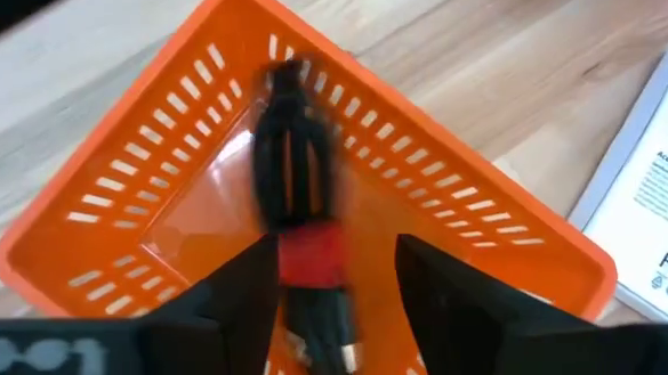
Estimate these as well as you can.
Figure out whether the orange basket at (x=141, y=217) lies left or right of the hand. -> Left.
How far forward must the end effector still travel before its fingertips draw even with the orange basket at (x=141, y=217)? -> 44 mm.
